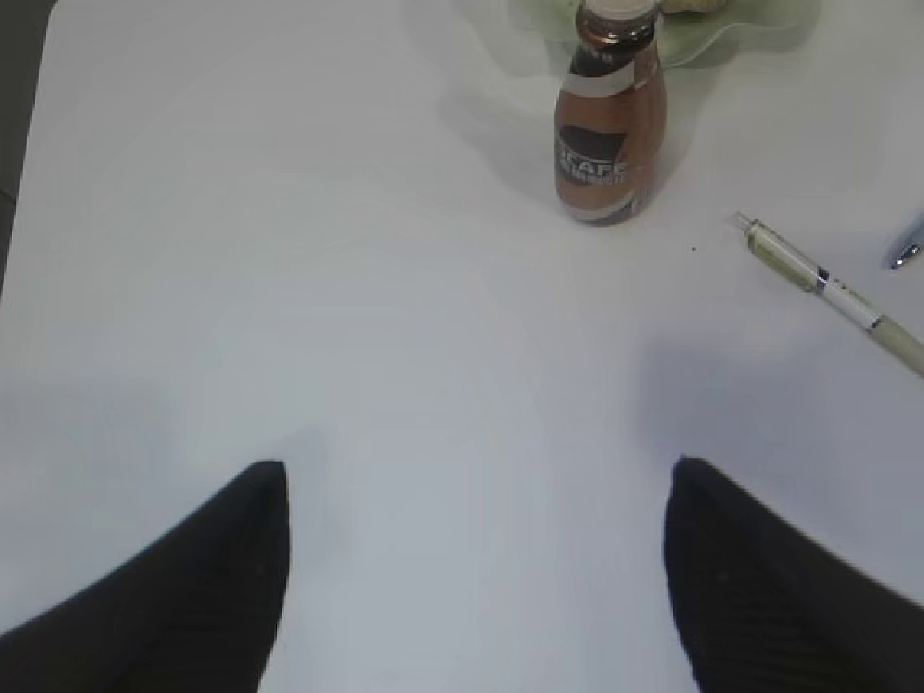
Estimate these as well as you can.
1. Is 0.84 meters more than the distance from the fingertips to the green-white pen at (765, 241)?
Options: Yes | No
Yes
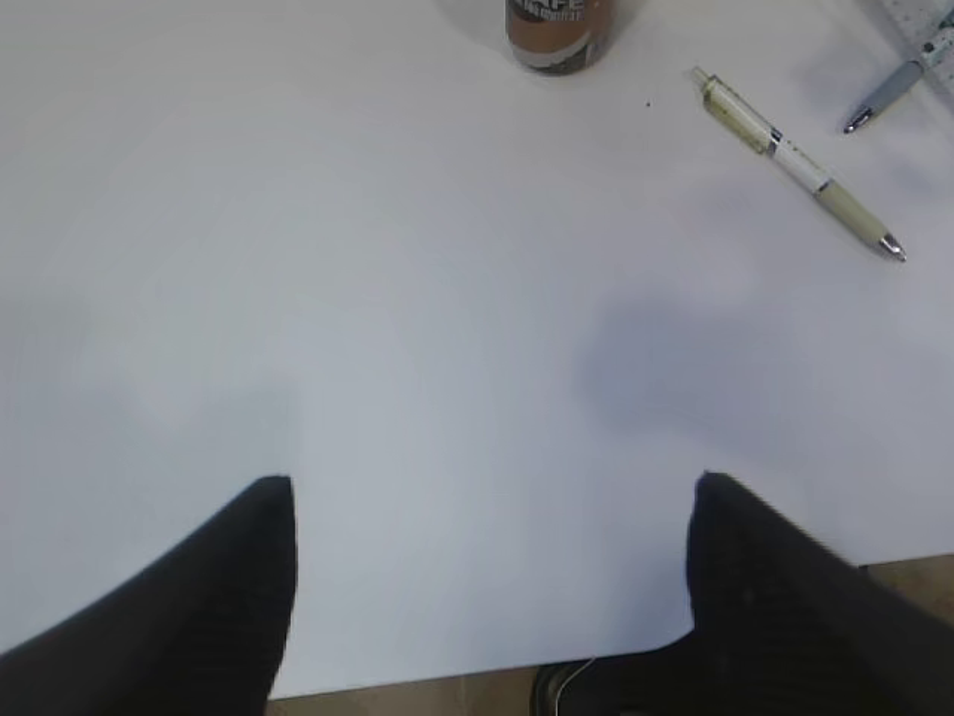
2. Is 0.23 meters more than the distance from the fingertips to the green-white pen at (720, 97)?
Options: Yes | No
No
